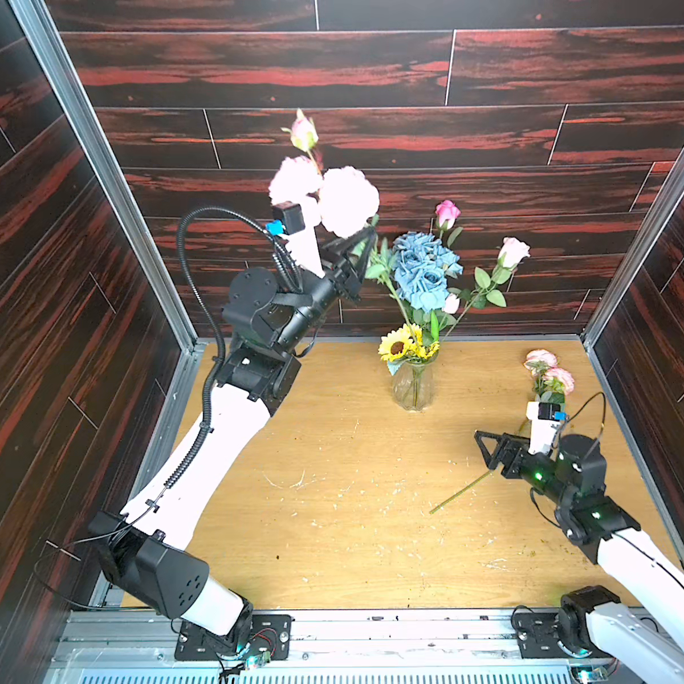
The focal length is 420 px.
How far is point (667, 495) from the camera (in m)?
0.95
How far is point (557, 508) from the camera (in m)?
0.64
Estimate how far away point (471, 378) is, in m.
1.14
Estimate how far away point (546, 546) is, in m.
0.86
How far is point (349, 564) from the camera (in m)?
0.83
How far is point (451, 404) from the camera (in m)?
1.09
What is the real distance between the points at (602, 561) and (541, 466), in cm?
16.7
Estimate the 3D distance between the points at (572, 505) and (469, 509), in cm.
31.1
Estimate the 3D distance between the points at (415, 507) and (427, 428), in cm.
21.2
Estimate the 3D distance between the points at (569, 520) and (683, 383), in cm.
49.4
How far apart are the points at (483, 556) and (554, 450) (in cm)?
32.9
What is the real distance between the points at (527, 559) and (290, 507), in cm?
50.4
